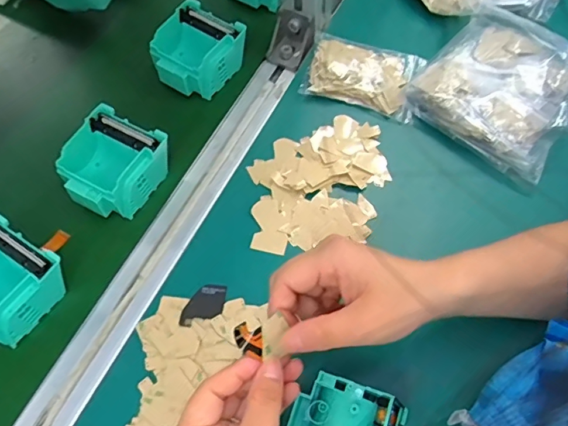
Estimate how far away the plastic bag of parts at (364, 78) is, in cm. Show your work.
Edges: (303, 88), (411, 117)
True size ≈ 11.3 cm
Size in pixels = sqrt((411 - 303)^2 + (117 - 88)^2) = 112 px
Focal length ≈ 460 px
Distance from the camera = focal length * true size / size in pixels = 460 * 11.3 / 112 = 46.4 cm
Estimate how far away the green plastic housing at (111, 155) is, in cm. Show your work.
Edges: (66, 142), (157, 187)
True size ≈ 8.9 cm
Size in pixels = sqrt((157 - 66)^2 + (187 - 142)^2) = 102 px
Distance from the camera = focal length * true size / size in pixels = 460 * 8.9 / 102 = 40.1 cm
